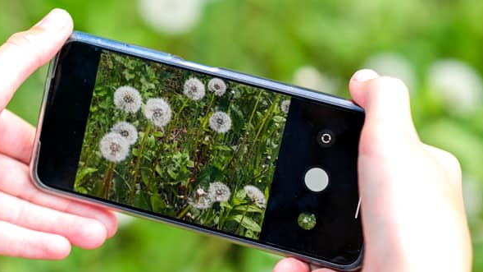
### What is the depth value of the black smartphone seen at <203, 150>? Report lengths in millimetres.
The range from the camera to the black smartphone seen at <203, 150> is 449 mm.

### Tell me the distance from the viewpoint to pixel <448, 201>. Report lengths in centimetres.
The distance between the lens and pixel <448, 201> is 39.4 cm.

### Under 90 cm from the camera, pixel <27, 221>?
yes

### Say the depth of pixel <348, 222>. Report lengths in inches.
In camera coordinates, pixel <348, 222> has a depth of 17.4 in.

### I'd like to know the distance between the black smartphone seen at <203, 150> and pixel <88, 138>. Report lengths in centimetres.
Measured in 3D, the distance from the black smartphone seen at <203, 150> to pixel <88, 138> is 5.4 cm.

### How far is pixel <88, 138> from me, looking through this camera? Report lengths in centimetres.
Pixel <88, 138> sits 45.3 cm from the camera.

